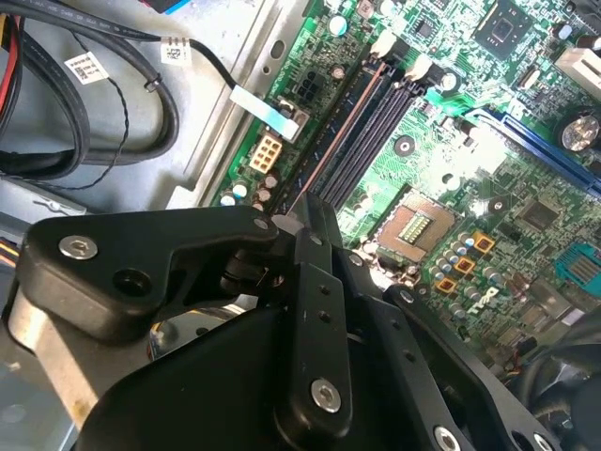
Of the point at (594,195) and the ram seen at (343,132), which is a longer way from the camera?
the point at (594,195)

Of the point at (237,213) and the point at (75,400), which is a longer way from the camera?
the point at (237,213)

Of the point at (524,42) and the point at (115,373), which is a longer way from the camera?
the point at (524,42)

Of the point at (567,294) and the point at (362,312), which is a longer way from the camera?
the point at (567,294)

